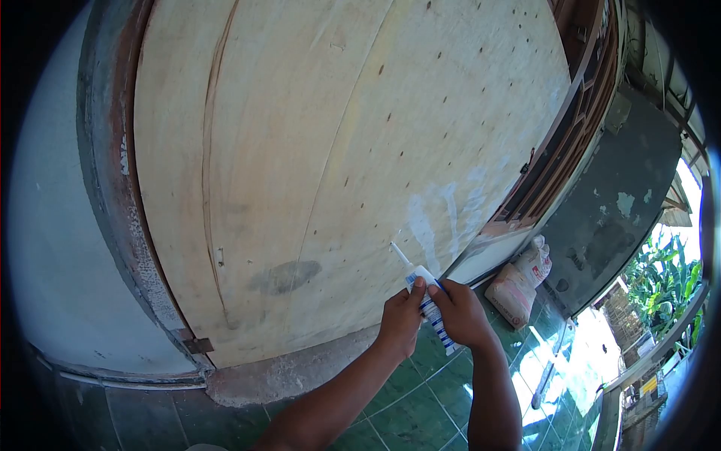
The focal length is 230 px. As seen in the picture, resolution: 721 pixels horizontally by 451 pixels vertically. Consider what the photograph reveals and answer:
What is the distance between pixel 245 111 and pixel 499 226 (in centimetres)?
101.4

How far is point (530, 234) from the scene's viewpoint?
1620 mm

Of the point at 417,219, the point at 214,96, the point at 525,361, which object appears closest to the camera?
the point at 214,96

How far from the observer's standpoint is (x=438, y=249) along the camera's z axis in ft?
1.958

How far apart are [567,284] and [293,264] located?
2700 mm

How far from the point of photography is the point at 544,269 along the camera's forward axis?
148.1cm

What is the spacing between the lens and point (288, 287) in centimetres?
36.6

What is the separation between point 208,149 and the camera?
15.4 cm

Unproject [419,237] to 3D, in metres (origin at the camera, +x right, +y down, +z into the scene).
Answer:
(0.122, 0.018, 0.479)

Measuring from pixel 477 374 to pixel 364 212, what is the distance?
1.038 feet

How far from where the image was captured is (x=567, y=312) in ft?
5.457

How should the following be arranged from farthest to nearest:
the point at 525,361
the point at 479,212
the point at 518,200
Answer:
1. the point at 525,361
2. the point at 518,200
3. the point at 479,212

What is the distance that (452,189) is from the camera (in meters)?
0.406

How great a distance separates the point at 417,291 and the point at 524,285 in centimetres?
156.1

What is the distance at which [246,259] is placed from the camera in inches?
10.65

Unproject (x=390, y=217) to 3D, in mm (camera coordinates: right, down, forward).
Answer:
(45, -17, 368)

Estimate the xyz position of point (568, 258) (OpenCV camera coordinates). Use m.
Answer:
(2.167, 0.320, 1.684)

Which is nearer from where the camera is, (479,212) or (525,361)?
(479,212)

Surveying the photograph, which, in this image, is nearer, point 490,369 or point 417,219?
point 490,369

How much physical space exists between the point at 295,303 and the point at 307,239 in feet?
0.594

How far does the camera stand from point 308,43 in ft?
0.435

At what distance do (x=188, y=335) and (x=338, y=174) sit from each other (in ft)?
1.385

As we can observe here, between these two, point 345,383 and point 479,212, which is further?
point 479,212
